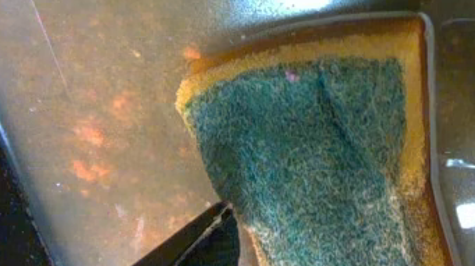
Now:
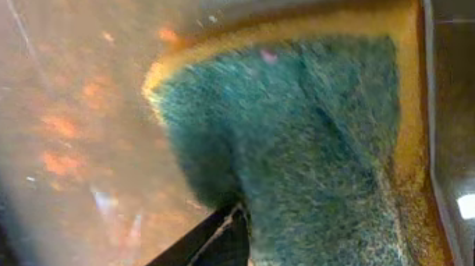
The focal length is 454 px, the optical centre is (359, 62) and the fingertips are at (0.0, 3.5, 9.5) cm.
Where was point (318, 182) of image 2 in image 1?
[333, 188]
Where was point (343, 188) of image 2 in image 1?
[354, 193]
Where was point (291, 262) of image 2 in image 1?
[308, 260]
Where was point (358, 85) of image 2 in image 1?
[370, 102]
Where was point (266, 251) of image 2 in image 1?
[284, 251]
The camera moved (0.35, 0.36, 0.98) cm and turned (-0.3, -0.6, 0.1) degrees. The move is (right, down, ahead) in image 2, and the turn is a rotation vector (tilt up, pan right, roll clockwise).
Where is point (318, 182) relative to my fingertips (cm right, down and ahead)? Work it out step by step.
Same point in image 1: (333, 188)
Lens distortion: small
Without the rotation = (333, 188) rotated by (0.3, 0.6, -0.1) degrees = (338, 185)
Shift in x = 338 - 318 = 20 px
Pixels from centre = 338 - 359 = -21 px
Depth = (focal length · move right - pixels from centre · move ahead) / shift = (454 · 0.35 - (-21) · 0.98) / 20 = (158.9 - (-20.58)) / 20 = 179.48 / 20 = 9.0 cm
Right of the camera = (x - centre x) · depth / focal length = (318 - 359) · 9.0 / 454 = -0.8 cm
Down from the camera = (y - centre y) · depth / focal length = (182 - 62) · 9.0 / 454 = 2.4 cm
Offset = (right, down, depth) - fingertips = (-0.8, 2.4, 9.0) - (0.0, 3.5, 9.5) = (-0.8, -1.1, -0.5) cm
Between the fingers? maybe
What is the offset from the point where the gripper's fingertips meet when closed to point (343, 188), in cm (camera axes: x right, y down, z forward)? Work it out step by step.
Same point in image 1: (354, 193)
Lens distortion: small
Without the rotation = (354, 193) rotated by (0.3, 0.6, -0.1) degrees = (359, 190)
Shift in x = 359 - 343 = 16 px
Pixels from centre = 359 - 359 = 0 px
Depth = (focal length · move right - pixels from centre · move ahead) / shift = (454 · 0.35 - 0 · 0.98) / 16 = (158.9 - 0) / 16 = 158.9 / 16 = 9.9 cm
Right of the camera = (x - centre x) · depth / focal length = (343 - 359) · 9.9 / 454 = -0.3 cm
Down from the camera = (y - centre y) · depth / focal length = (188 - 62) · 9.9 / 454 = 2.7 cm
Offset = (right, down, depth) - fingertips = (-0.3, 2.7, 9.9) - (0.0, 3.5, 9.5) = (-0.3, -0.8, 0.4) cm
Between the fingers? maybe
